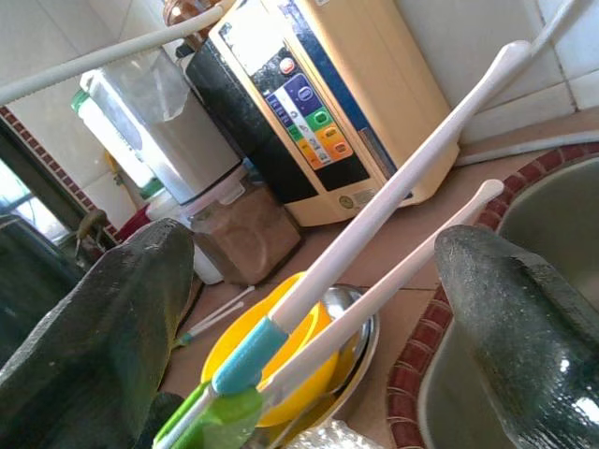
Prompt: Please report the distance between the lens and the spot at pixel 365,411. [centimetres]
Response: The camera is 24.5 cm from the spot at pixel 365,411.

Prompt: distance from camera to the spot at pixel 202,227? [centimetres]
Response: It's roughly 49.7 cm from the lens.

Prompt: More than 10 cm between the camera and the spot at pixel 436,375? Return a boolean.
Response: True

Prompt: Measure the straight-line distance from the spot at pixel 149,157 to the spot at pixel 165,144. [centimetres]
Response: Close to 4.5 cm.

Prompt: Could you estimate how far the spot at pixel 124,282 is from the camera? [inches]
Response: About 2.6 in from the camera.

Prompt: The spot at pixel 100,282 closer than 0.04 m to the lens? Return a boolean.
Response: False

